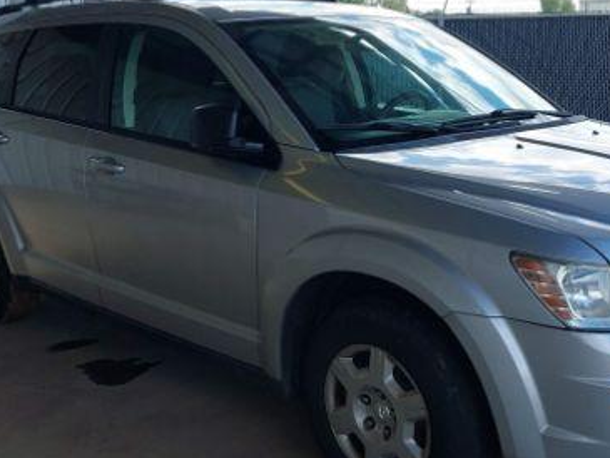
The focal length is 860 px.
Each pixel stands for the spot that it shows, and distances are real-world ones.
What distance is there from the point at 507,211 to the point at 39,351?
3.02m

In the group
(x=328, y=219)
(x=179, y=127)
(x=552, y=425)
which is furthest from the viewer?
(x=179, y=127)

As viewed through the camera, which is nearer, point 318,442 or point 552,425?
point 552,425

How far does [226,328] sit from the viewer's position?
3.38 meters

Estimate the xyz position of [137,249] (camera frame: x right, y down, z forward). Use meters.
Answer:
(-0.71, 0.09, 3.71)

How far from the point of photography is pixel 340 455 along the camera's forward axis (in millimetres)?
3022

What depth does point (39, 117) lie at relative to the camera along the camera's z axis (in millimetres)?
4272

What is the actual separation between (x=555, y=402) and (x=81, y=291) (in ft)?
8.31

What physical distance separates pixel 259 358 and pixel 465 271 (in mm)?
1068

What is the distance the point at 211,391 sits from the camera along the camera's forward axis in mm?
4048

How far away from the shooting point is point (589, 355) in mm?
2283

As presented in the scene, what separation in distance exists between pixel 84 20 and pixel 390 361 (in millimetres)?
2375

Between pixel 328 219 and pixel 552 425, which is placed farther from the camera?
pixel 328 219

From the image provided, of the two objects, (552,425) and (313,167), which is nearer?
(552,425)

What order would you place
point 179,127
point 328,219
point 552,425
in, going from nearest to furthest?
point 552,425 → point 328,219 → point 179,127

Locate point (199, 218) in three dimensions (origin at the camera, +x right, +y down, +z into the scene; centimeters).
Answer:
(-40, -4, 335)

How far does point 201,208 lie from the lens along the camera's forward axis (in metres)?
3.34

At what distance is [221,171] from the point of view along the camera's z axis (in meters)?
3.26

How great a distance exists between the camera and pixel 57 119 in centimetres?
415

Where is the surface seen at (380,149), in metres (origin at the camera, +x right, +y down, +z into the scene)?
(0.26, -0.28, 3.01)

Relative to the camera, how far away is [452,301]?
2.48 metres

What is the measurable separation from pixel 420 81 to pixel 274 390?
142 cm

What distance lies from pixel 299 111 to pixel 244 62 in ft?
1.04
